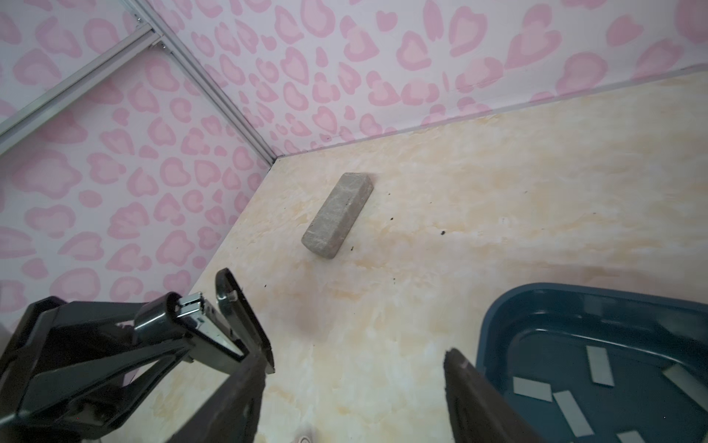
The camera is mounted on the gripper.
[request] closest to cam between the spot at pixel <578, 369> and the spot at pixel <115, 315>?
[reply] The spot at pixel <115, 315>.
[request] closest to cam between the spot at pixel <465, 346> and the spot at pixel <173, 316>?
[reply] The spot at pixel <173, 316>.
[request] closest to cam between the spot at pixel <379, 230> and the spot at pixel <95, 63>?
[reply] The spot at pixel <379, 230>.
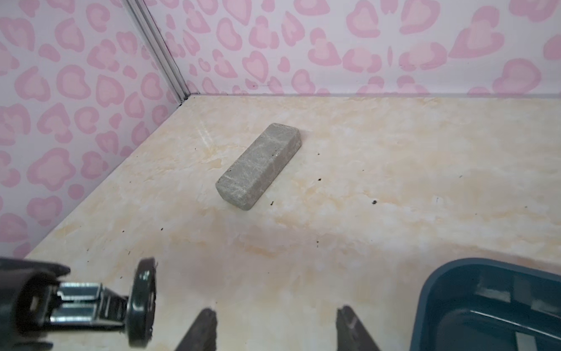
[request] closest to cam between the spot at pixel <32, 99> and the spot at pixel <118, 73>?
[reply] The spot at pixel <32, 99>.
[request] closest to cam between the spot at pixel <69, 252> and the spot at pixel <157, 37>?
[reply] The spot at pixel <69, 252>.
[request] closest to cam between the spot at pixel <89, 1> and the spot at pixel <307, 9>?
[reply] The spot at pixel <307, 9>.
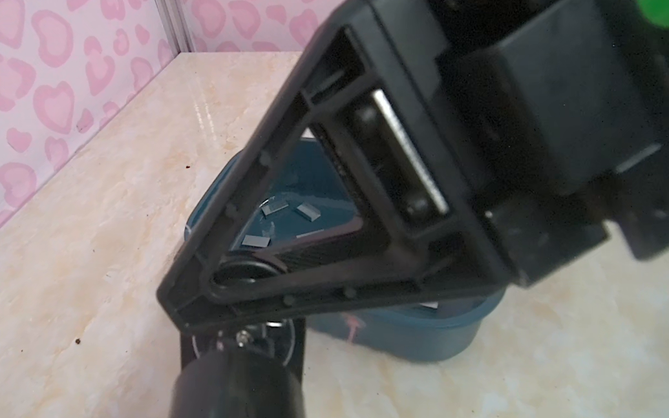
[request] closest to cam between the spot at pixel <607, 4> and the spot at pixel <23, 70>?
[reply] The spot at pixel <607, 4>.
[request] closest to cam between the spot at pixel <373, 307> and the spot at pixel <280, 42>?
[reply] The spot at pixel <373, 307>.
[request] closest to cam between the spot at pixel <665, 181> and the spot at pixel <11, 175>?
[reply] The spot at pixel <665, 181>.
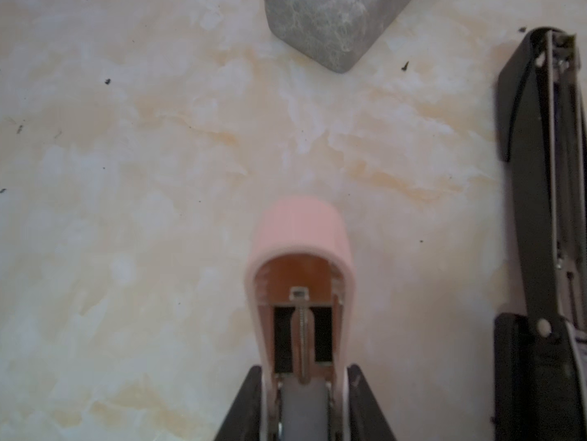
[request] closest to cam between the spot at pixel <52, 416> and the spot at pixel <510, 65>?
[reply] The spot at pixel <52, 416>.
[request] closest to cam between the spot at pixel <139, 260> and the spot at pixel <528, 333>?
[reply] The spot at pixel <528, 333>.
[request] closest to cam between the spot at pixel <436, 179> and the spot at pixel <433, 14>?
[reply] The spot at pixel <436, 179>.
